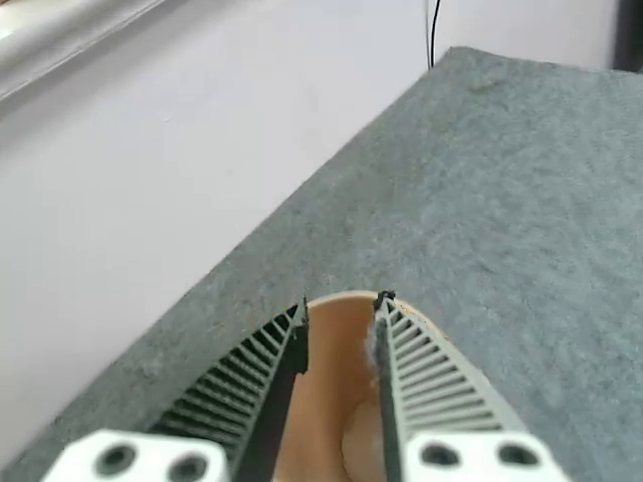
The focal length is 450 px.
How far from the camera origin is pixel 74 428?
399 mm

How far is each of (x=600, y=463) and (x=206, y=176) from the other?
1.217 ft

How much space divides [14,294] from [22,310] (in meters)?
0.02

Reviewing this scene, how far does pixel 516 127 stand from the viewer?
0.48 meters

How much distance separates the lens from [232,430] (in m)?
0.09

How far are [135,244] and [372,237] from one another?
0.714 feet

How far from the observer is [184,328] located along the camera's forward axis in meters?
0.43

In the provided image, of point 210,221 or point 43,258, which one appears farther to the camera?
point 210,221

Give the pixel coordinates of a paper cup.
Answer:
[337,401]

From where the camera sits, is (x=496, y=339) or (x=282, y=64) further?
(x=282, y=64)

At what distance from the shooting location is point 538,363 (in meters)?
0.32

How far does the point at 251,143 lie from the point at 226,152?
30 mm

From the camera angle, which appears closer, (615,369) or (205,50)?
(615,369)

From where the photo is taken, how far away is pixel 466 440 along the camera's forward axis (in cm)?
7.6

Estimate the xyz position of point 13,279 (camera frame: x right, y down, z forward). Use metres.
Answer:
(-0.233, 0.030, 0.343)

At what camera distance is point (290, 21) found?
1.390ft

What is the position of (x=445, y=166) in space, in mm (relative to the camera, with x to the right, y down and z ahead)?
(128, -77, 474)

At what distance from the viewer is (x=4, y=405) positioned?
0.38m
